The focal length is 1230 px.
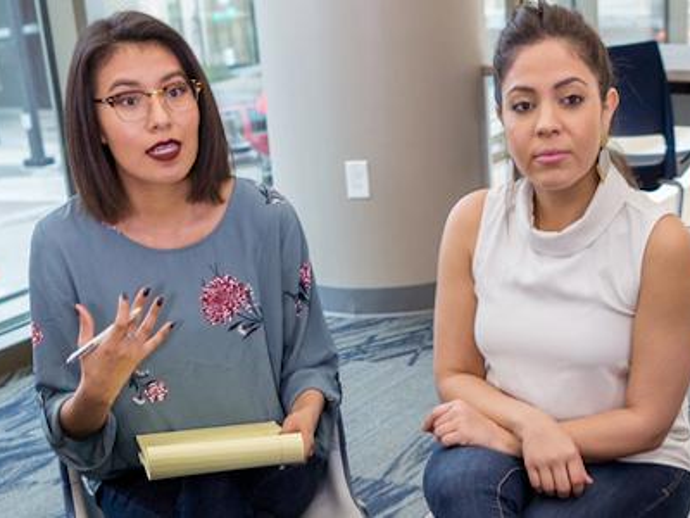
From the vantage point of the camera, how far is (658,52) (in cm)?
373

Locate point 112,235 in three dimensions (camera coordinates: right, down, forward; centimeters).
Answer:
(-32, -3, 174)

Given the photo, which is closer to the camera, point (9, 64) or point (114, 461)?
point (114, 461)

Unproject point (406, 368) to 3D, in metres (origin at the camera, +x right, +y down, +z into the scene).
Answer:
(0.18, 0.32, 3.65)

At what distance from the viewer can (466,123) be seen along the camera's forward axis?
404 centimetres

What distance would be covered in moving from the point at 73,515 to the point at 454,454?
542 millimetres

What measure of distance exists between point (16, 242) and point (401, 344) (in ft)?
4.52

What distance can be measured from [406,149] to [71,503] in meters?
2.39

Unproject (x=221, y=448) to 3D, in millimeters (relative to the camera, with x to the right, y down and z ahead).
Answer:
(-157, 242, 1593)

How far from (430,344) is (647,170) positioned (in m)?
0.88

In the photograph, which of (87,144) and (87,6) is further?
(87,6)

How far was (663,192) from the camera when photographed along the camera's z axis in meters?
4.60

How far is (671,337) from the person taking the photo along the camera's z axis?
5.33ft

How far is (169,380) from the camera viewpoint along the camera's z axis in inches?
68.6

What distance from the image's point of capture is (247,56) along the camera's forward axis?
4404 millimetres

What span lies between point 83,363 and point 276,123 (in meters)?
2.55

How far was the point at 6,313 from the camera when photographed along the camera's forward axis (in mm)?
4106

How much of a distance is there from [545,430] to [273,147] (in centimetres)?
265

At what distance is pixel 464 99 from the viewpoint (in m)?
4.01

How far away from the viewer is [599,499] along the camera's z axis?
5.23ft

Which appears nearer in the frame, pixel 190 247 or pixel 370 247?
pixel 190 247
